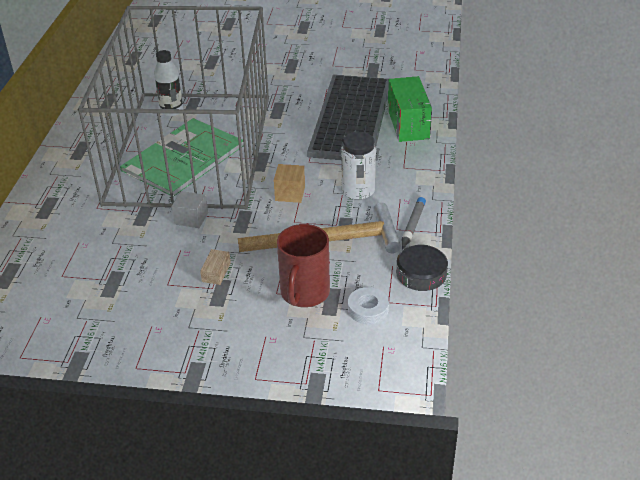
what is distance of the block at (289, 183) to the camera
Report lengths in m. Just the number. 1.7
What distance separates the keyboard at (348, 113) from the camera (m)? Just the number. 1.9
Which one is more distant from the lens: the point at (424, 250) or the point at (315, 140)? point at (315, 140)
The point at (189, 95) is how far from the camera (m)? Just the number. 2.0
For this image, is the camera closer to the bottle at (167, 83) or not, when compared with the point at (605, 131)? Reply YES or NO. YES
